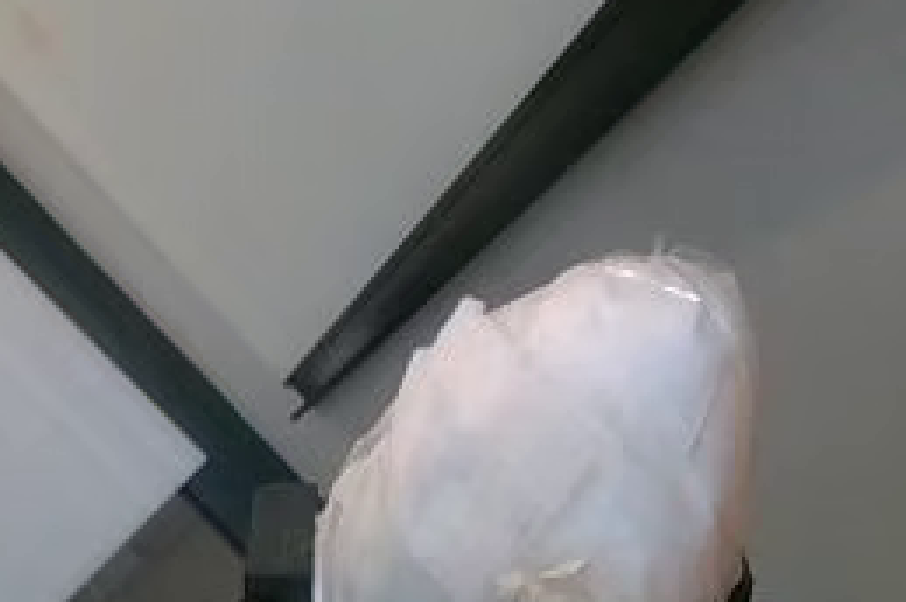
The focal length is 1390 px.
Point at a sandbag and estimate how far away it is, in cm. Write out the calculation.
Location: (561, 477)
Endpoints: (315, 522), (748, 549)
Apparent span = sqrt((748 - 315)^2 + (549 - 522)^2) = 434 px
Actual span ≈ 4.6 cm
Depth = focal length * actual span / apparent span = 1390 * 4.6 / 434 = 14.7 cm
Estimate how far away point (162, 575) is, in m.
2.292
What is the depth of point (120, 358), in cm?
227.8
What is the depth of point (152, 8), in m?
1.357
